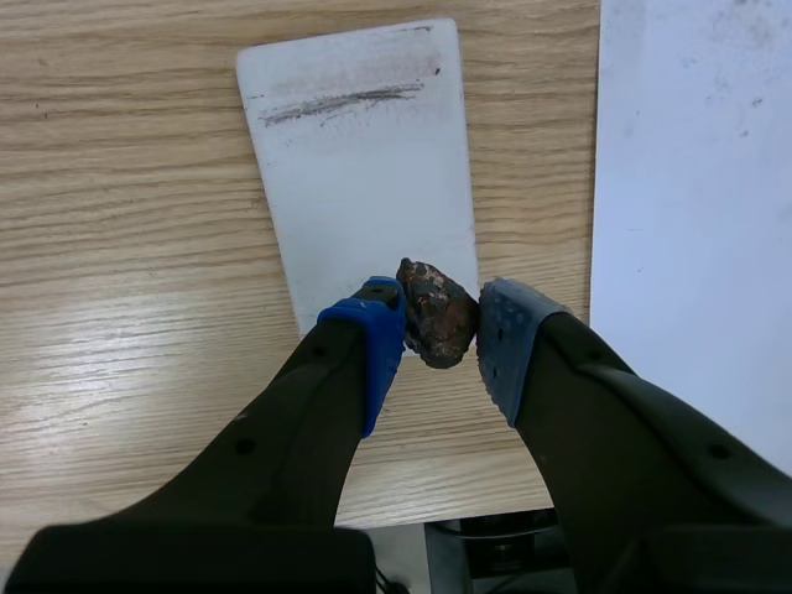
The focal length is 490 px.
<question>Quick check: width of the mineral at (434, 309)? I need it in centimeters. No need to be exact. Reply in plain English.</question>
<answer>Measured across, the mineral at (434, 309) comes to 2 cm.</answer>
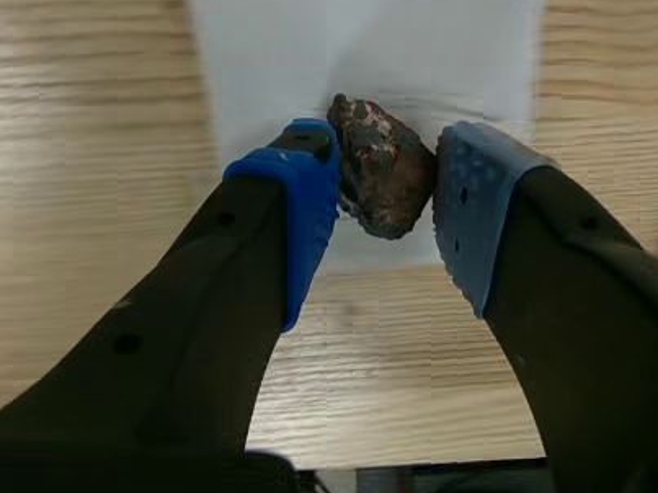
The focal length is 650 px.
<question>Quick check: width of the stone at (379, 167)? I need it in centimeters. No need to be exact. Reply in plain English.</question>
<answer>Measured across, the stone at (379, 167) comes to 2 cm.</answer>
